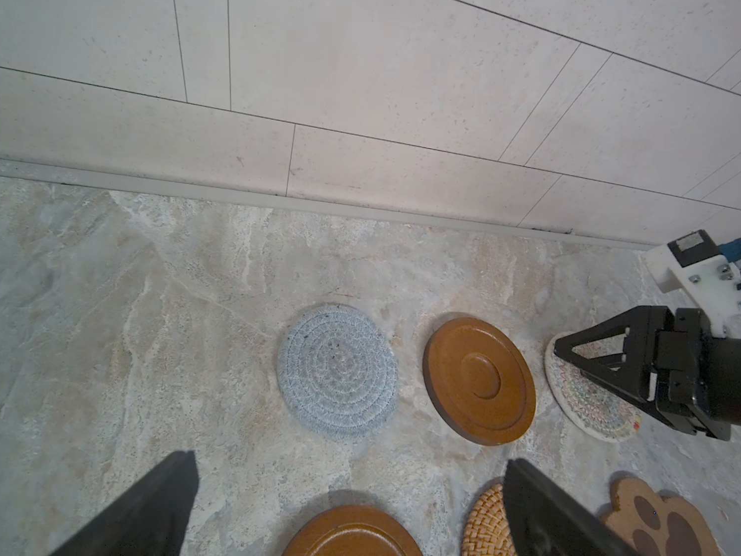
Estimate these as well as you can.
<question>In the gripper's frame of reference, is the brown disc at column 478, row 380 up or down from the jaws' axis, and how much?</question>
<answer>Down 0.134m.</answer>
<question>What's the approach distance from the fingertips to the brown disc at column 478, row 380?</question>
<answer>Around 0.175m.</answer>
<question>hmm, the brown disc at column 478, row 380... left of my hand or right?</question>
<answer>Right.</answer>
